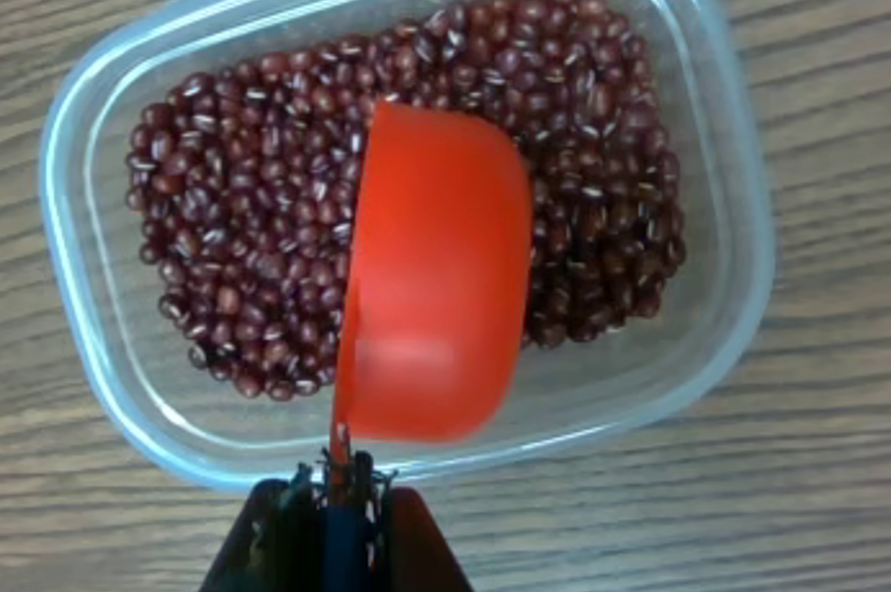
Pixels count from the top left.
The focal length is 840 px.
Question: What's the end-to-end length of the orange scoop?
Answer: close to 2.2 in

